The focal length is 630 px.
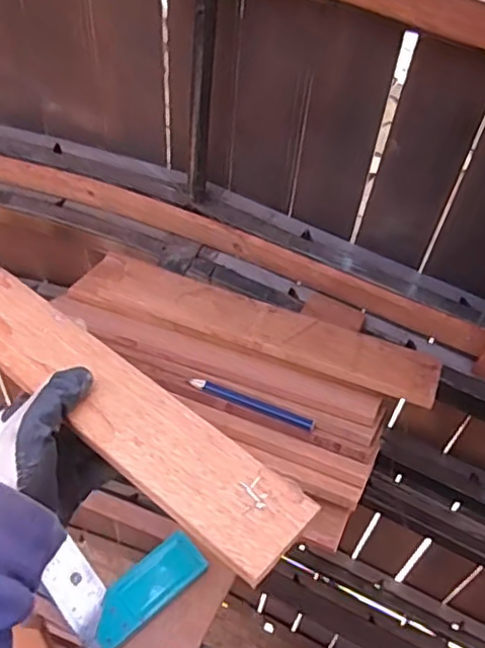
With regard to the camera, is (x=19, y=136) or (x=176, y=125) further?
(x=19, y=136)

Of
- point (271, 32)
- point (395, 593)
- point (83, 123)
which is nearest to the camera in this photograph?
point (271, 32)

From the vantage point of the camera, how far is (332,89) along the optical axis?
590 millimetres

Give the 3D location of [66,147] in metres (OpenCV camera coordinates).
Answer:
(-0.210, -0.211, 0.764)

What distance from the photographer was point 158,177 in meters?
0.759

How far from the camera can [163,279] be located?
25.62 inches

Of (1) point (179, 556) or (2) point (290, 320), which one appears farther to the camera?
(2) point (290, 320)

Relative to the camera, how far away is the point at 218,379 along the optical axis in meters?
0.575

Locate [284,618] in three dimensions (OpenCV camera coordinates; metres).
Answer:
(0.081, 0.575, 1.231)

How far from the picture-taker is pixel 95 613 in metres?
0.505

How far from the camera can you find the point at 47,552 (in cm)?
39.0

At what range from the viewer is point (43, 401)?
0.414m

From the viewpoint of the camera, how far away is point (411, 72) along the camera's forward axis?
552mm

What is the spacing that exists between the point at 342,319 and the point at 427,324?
0.289 ft

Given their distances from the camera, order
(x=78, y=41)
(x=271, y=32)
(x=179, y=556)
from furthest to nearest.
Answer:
1. (x=78, y=41)
2. (x=271, y=32)
3. (x=179, y=556)

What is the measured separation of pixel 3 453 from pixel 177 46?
1.433ft

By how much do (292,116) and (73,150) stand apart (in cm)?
28.6

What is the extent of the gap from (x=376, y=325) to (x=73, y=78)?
43.4 cm

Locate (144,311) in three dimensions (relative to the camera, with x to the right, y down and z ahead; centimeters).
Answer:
(-9.6, -1.2, 62.1)

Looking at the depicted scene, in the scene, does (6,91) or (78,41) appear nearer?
(78,41)

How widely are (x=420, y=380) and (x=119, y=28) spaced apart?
461 millimetres

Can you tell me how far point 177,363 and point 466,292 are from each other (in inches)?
12.37

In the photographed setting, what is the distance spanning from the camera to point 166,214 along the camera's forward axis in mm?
728
